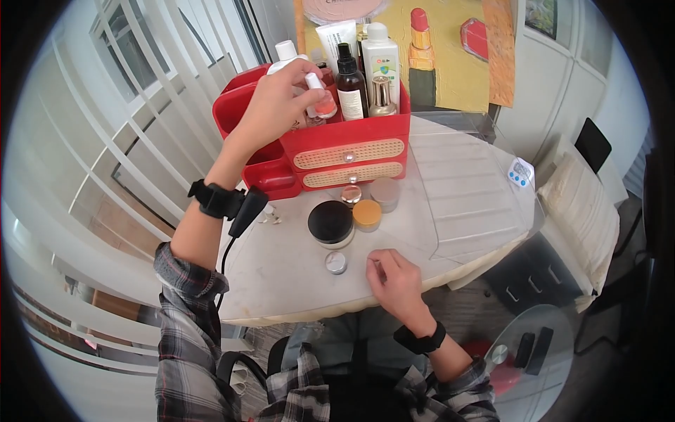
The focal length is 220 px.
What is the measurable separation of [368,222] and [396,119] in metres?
0.18

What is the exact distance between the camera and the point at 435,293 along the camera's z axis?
924 millimetres

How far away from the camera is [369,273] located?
0.32 meters

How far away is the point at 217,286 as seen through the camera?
0.763 ft

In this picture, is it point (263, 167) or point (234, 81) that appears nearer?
point (234, 81)

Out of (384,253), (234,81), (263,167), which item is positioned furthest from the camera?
(263,167)

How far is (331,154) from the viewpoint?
14.22 inches

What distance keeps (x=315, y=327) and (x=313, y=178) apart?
376 mm

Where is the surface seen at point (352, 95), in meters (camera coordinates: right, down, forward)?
(0.031, -0.152, 0.277)

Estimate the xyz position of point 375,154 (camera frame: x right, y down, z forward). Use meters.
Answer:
(0.077, -0.085, 0.359)

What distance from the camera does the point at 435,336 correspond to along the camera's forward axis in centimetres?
27.4

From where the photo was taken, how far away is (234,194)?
244 millimetres

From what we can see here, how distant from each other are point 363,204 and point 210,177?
257 millimetres

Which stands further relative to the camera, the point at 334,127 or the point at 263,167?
the point at 263,167

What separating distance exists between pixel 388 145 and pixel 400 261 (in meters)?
0.19

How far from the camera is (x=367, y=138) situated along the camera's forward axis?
33.6cm

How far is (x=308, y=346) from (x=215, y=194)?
1.376 ft

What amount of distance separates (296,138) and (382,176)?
0.18 meters

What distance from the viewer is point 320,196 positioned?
1.495 ft

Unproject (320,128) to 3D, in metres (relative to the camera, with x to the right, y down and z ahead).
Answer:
(-0.016, -0.119, 0.327)

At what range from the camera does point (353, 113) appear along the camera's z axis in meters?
0.30

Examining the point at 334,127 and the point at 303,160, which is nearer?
the point at 334,127

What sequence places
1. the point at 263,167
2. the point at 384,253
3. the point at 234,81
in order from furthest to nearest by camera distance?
the point at 263,167, the point at 234,81, the point at 384,253
